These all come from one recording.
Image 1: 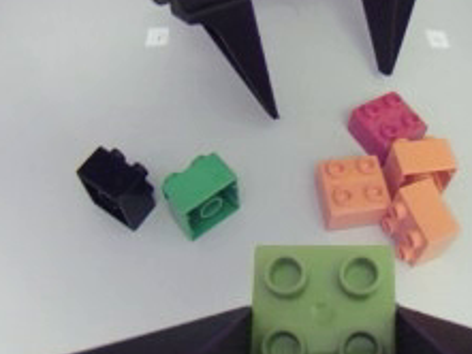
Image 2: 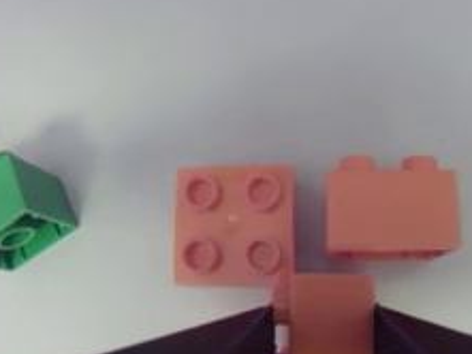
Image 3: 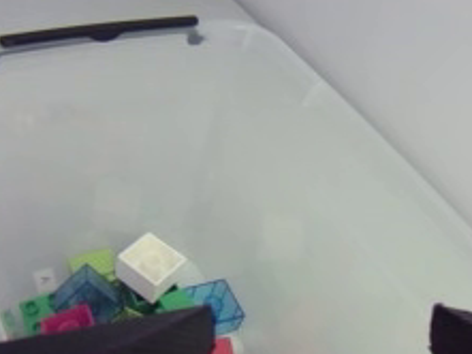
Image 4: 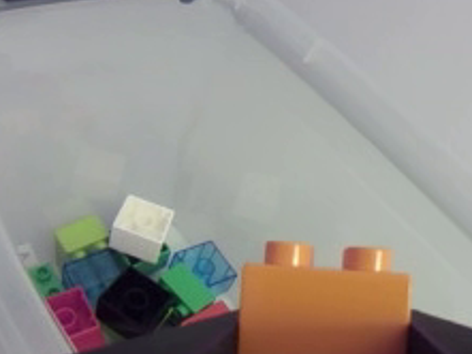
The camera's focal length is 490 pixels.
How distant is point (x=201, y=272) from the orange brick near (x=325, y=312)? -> It comes to 23.1 cm.
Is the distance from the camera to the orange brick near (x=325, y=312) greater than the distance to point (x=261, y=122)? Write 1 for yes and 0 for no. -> 0
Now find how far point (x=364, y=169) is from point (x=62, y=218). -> Straight line: 18.2 cm.
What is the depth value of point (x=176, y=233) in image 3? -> I'd estimate 33.7 cm.
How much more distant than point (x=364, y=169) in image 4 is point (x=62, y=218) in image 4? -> Looks like 5.9 cm.
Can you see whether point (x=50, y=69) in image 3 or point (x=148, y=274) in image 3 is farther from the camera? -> Point (x=148, y=274) in image 3, by depth.
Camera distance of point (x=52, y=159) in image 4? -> It's 25.5 cm away.
